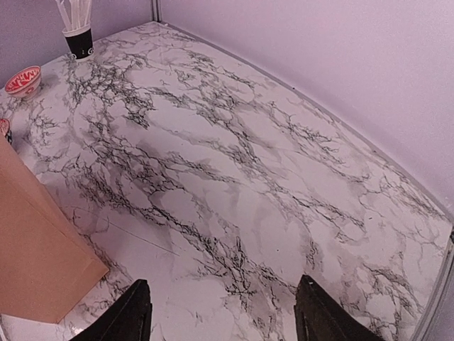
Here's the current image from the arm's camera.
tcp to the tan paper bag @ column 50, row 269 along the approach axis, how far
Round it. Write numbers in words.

six centimetres

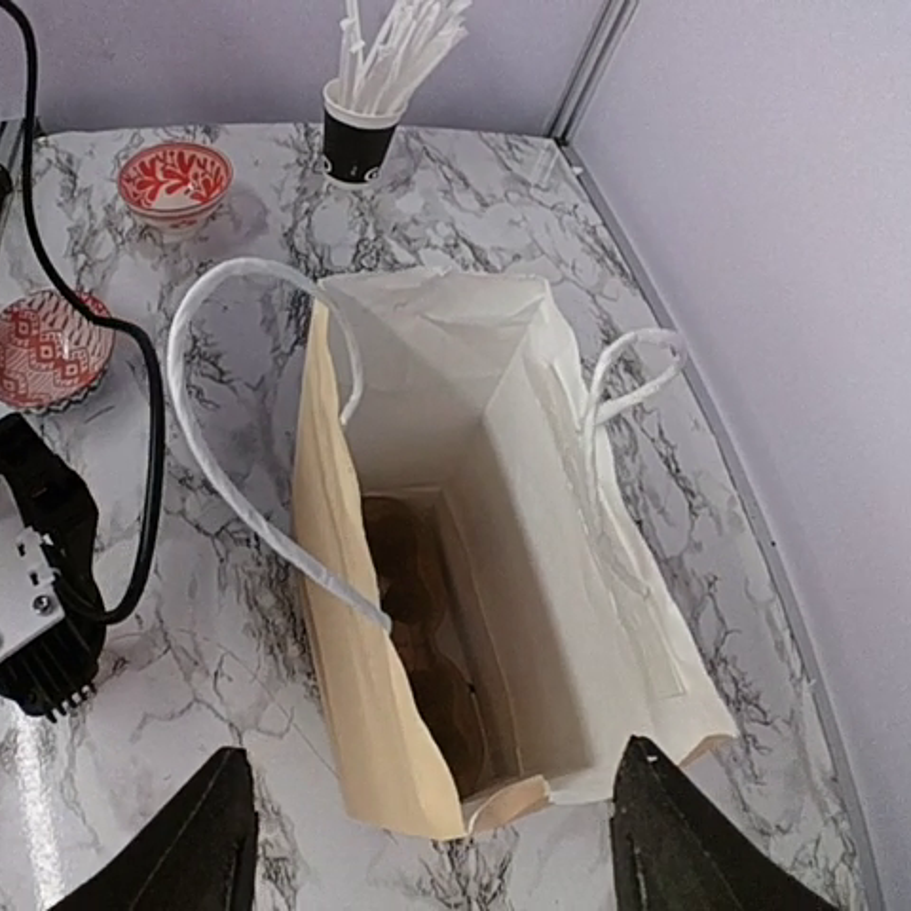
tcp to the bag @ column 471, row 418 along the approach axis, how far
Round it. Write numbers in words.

twenty-nine centimetres

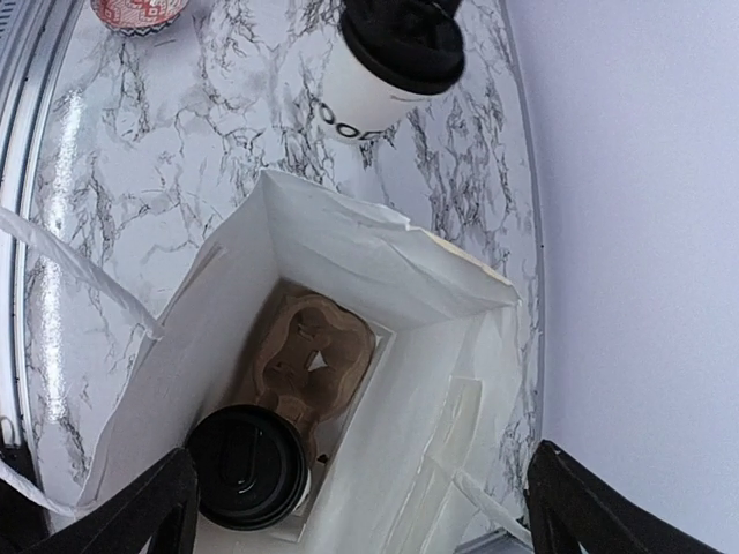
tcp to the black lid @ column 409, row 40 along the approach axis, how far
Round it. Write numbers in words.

nineteen centimetres

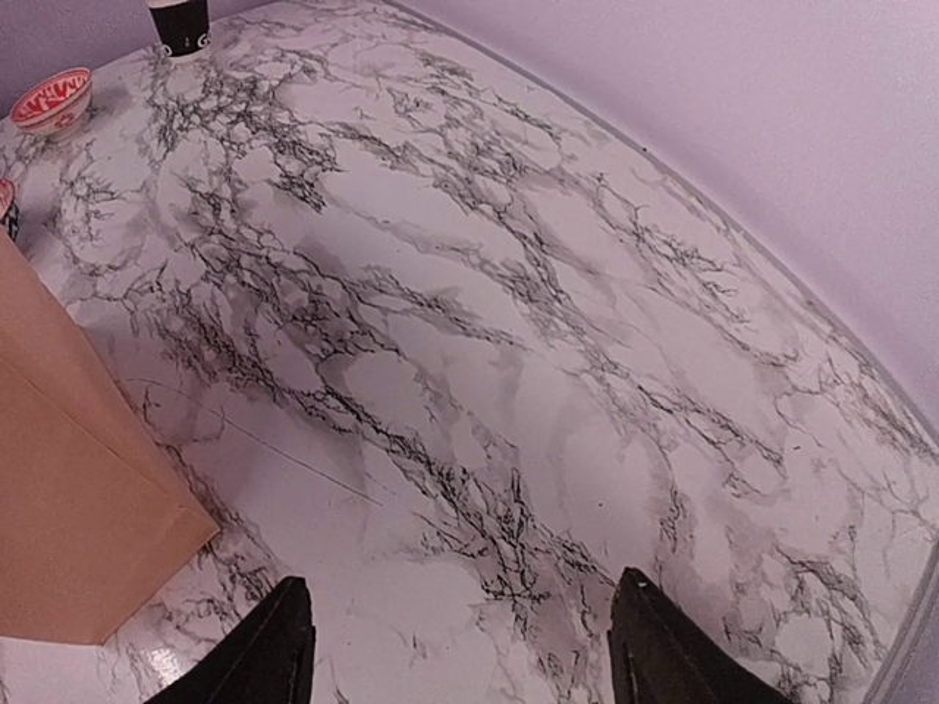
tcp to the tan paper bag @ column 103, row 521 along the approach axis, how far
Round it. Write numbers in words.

five centimetres

